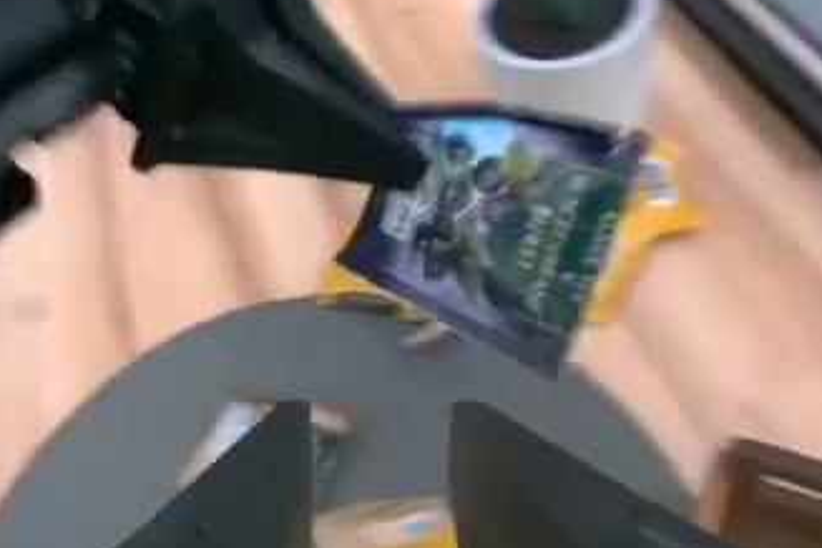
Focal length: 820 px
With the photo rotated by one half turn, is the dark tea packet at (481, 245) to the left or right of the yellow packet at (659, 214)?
right
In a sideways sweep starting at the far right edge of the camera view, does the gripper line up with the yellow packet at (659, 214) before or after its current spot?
before
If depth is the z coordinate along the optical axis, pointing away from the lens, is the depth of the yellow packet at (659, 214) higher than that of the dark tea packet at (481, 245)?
yes
